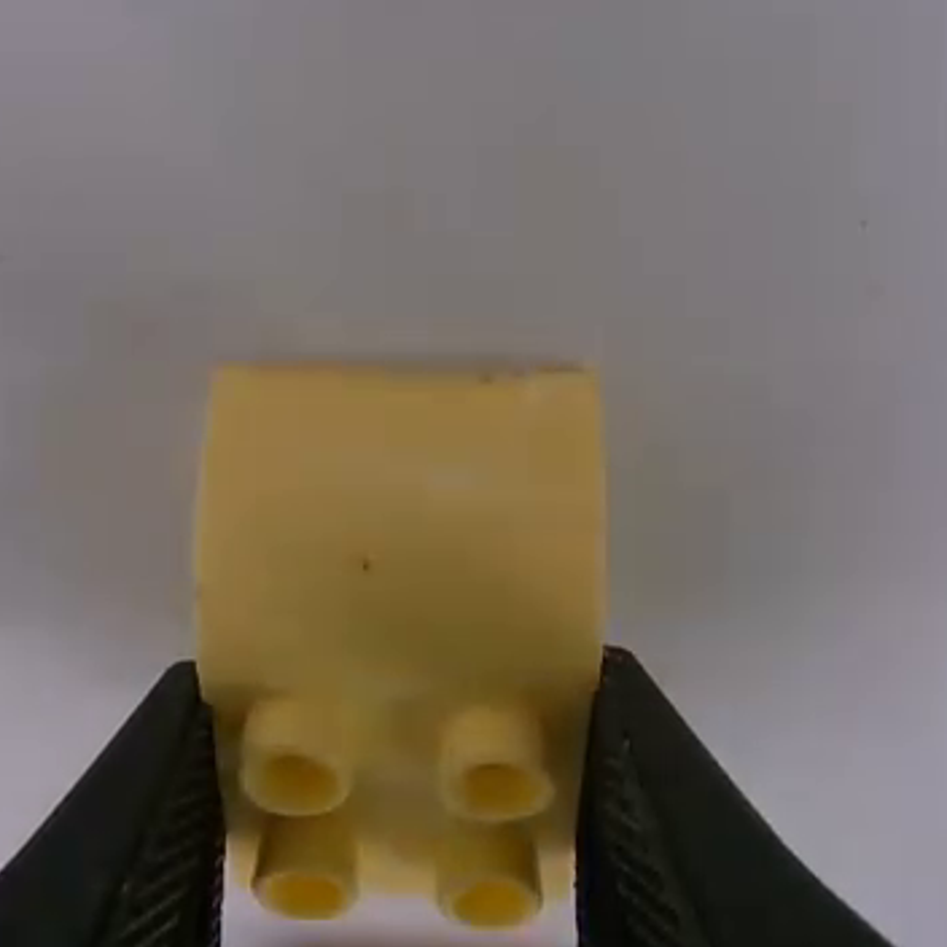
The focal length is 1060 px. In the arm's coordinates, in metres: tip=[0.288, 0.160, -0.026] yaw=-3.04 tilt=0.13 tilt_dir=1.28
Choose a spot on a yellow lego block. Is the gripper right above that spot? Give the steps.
Yellow lego block: pixel (399, 534)
Spot straight below the gripper: (401, 619)
Gap right in the picture: about 0.001 m
Gap up in the picture: about 0.021 m
Picture right, in the arm's axes = (cos(yaw), sin(yaw)) = (cos(-3.04), sin(-3.04)) = (-0.995, -0.101)
Picture up, in the arm's axes = (-sin(yaw), cos(yaw)) = (0.101, -0.995)
Move = gap right * picture right + gap up * picture up = 0.001 * (-0.995, -0.101) + 0.021 * (0.101, -0.995) = (0.001, -0.021) m
Goal = tip + move = (0.288, 0.160) + (0.001, -0.021) = (0.289, 0.139) m
Distance to move = sqrt(0.001^2 + (-0.021)^2) = 0.021 m
Lined up (within 0.02 m)? 0.021 >= 0.02, so no
